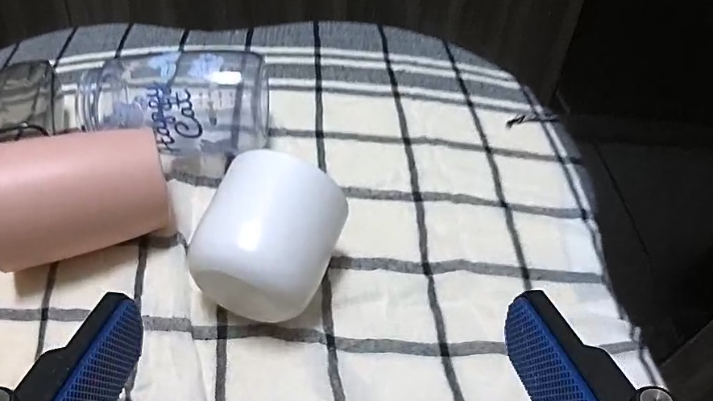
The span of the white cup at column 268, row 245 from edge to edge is 2.5 inches.
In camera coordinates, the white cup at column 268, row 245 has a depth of 8.4 inches.
